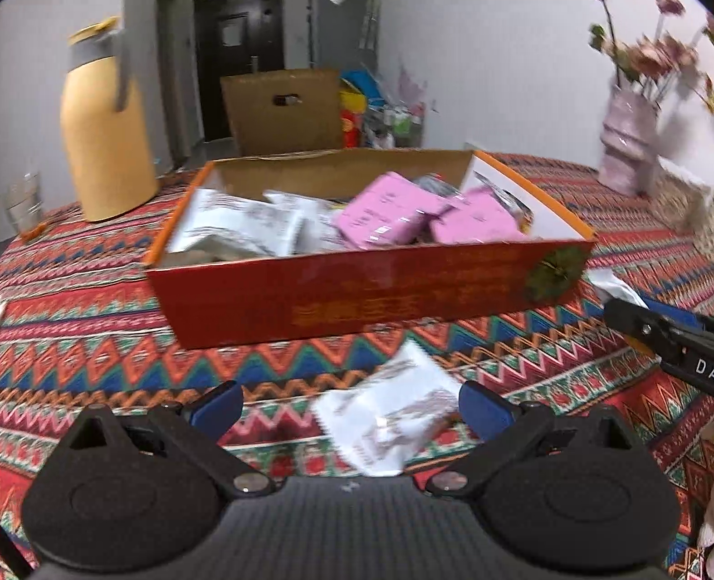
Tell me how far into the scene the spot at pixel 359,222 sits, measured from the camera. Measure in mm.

about 257 mm

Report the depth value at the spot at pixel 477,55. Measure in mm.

about 1164 mm

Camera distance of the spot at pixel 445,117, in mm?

about 1588 mm

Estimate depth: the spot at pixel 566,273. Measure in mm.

about 231 mm

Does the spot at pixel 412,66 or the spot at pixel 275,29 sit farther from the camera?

the spot at pixel 275,29

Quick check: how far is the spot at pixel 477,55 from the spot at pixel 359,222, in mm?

about 1442 mm

